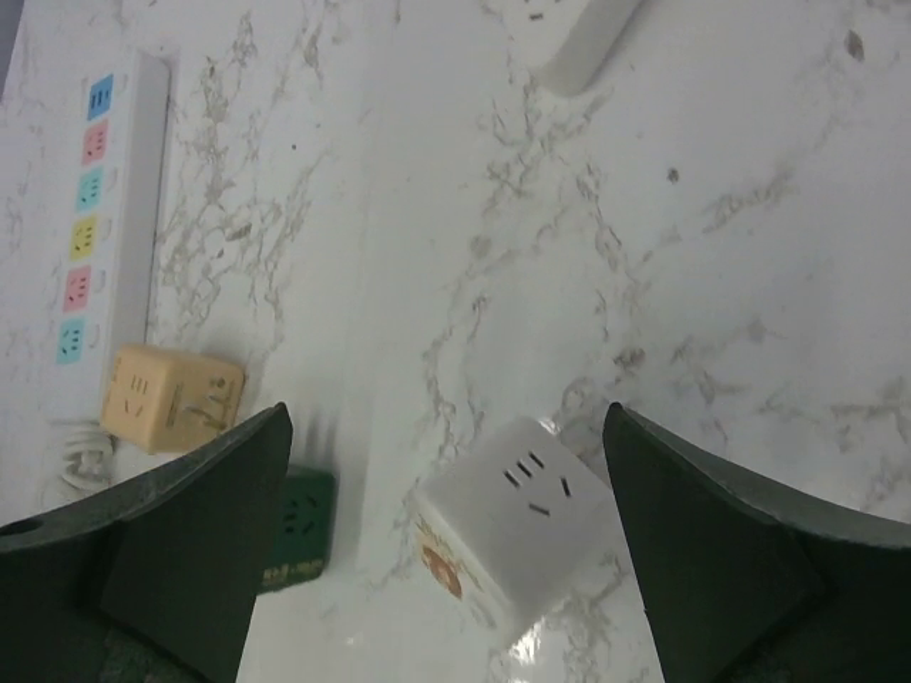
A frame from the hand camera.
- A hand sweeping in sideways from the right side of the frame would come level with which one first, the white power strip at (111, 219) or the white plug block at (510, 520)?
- The white plug block.
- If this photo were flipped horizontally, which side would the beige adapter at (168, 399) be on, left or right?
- Right.
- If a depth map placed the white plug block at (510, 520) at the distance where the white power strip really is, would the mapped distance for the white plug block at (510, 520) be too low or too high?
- Too high.
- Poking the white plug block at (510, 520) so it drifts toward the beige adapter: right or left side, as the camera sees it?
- Right.
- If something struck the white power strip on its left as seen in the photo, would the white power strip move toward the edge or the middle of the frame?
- The middle.
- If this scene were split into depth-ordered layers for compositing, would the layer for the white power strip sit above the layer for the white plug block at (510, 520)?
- No.
